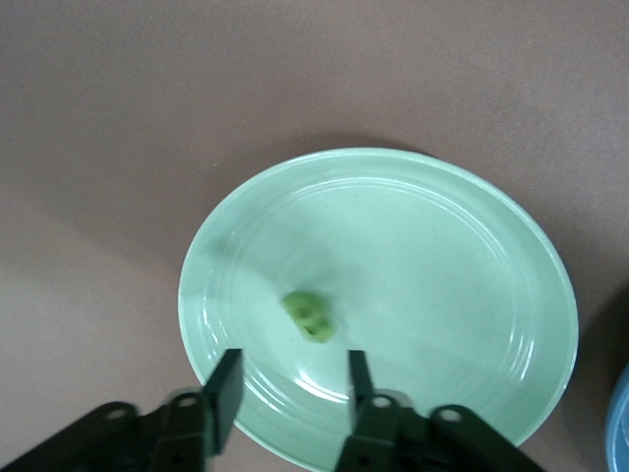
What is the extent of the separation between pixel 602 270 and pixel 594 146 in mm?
62

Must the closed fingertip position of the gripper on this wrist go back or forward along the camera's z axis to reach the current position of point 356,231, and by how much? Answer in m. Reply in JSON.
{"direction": "forward", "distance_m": 0.030}

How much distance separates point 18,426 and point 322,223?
0.322m

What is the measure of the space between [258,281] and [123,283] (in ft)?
0.309

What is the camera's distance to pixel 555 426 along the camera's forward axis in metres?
0.220

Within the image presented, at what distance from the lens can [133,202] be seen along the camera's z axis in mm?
218

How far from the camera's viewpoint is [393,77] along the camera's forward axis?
170mm

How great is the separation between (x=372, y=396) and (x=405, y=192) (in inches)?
3.74

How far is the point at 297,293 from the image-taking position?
215 millimetres

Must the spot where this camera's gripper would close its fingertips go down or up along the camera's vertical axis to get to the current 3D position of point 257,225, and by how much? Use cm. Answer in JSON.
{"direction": "up", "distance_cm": 7.0}

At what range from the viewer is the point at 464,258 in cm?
18.8

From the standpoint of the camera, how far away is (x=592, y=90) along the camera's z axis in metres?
0.158

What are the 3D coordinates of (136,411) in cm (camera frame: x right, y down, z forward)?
(-5.4, 5.1, 11.2)

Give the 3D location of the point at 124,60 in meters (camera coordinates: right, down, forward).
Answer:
(-0.097, -0.090, 0.190)

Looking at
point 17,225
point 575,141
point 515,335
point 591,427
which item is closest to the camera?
point 575,141

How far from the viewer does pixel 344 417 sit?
0.239 metres

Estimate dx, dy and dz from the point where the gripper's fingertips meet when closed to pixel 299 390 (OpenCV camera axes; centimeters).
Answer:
(-0.1, 3.3, 7.6)

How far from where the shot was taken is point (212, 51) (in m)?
0.181

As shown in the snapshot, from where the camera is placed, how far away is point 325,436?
0.241 metres

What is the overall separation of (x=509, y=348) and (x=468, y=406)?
45 millimetres

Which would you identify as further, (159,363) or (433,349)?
(159,363)

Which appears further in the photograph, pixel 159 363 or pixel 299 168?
pixel 159 363

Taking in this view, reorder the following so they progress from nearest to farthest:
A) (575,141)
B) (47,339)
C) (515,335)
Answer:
(575,141)
(515,335)
(47,339)

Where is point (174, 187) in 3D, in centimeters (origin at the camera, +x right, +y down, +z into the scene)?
(-7.9, -2.9, 21.0)

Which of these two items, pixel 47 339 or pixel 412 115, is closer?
pixel 412 115

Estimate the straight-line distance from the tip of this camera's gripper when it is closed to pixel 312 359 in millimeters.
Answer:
67

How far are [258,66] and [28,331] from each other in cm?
25.3
